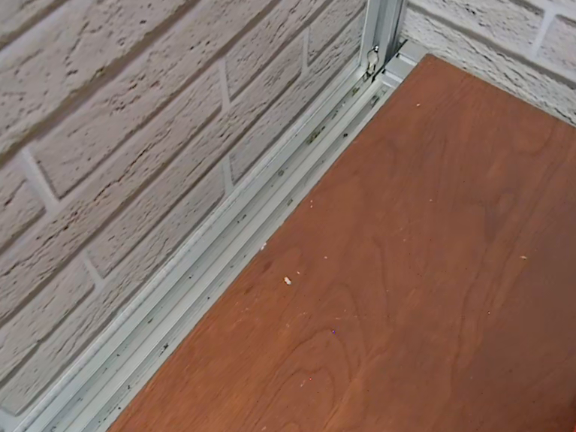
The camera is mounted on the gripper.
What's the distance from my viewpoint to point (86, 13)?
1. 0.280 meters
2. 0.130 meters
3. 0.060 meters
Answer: 1
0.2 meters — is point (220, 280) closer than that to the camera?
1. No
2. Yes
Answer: 1
